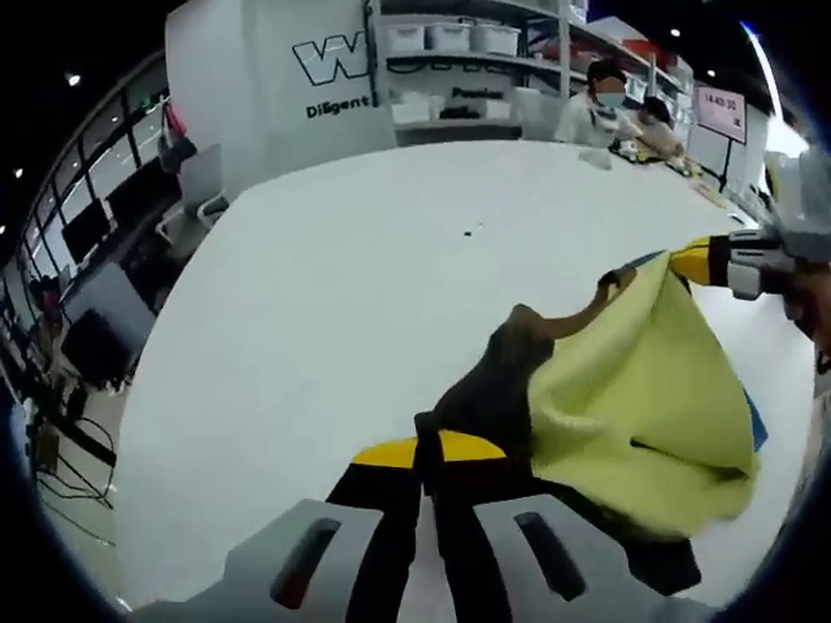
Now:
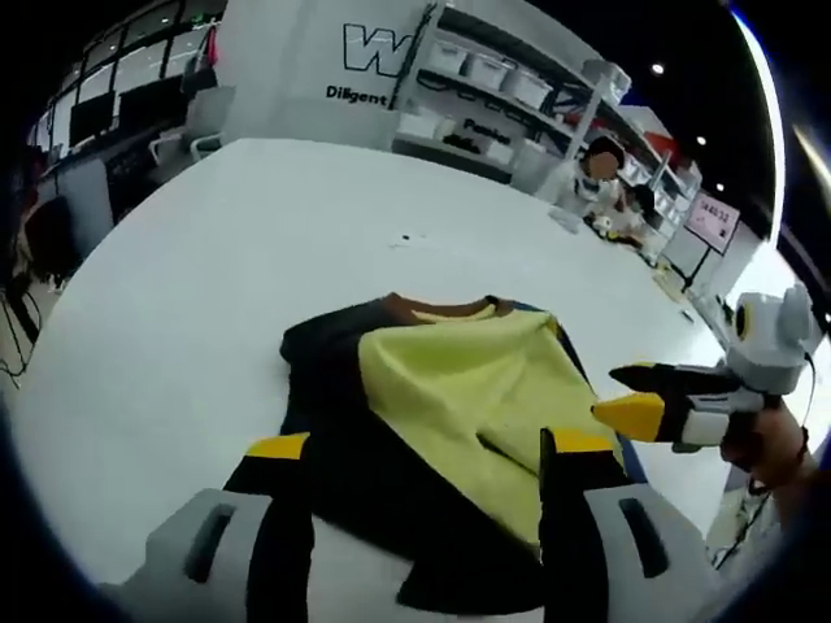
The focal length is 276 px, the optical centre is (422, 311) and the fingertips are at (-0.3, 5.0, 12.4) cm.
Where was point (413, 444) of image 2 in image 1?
[583, 489]
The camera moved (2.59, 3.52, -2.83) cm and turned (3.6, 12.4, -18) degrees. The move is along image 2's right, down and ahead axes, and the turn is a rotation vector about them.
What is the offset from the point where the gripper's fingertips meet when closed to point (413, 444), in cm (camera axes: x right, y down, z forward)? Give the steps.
In image 1: (583, 489)
Lens distortion: too large to triangulate
Depth ≈ 16.2 cm
Right of the camera ≈ -0.6 cm
Down from the camera ≈ 8.5 cm
Offset = (right, down, depth) − fingertips = (-0.6, 8.5, 16.2) − (-0.3, 5.0, 12.4) = (-0.3, 3.5, 3.8) cm
If I closed now, would that point be between the fingertips? no
